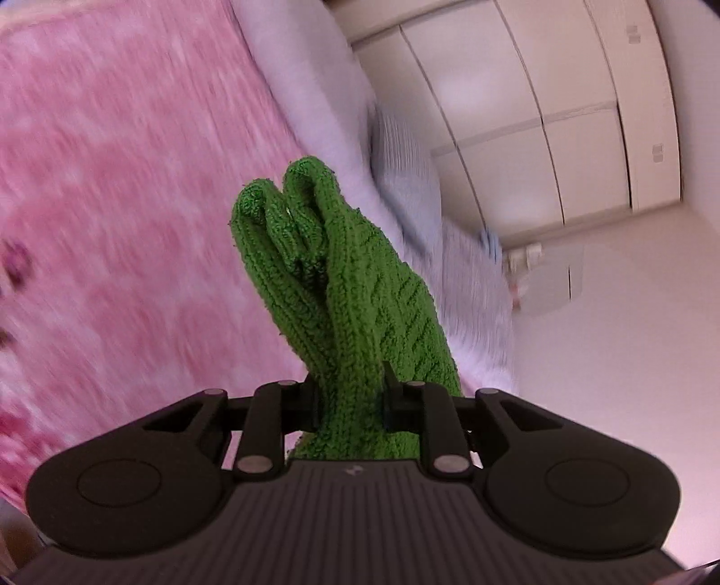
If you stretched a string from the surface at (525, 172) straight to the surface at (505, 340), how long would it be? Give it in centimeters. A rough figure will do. approximately 141cm
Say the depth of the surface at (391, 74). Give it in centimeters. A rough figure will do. approximately 180cm
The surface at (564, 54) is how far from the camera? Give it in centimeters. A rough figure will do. approximately 141cm
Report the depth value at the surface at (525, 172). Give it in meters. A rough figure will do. approximately 2.06m
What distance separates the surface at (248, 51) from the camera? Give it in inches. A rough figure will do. approximately 24in
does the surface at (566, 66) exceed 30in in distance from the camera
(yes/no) yes
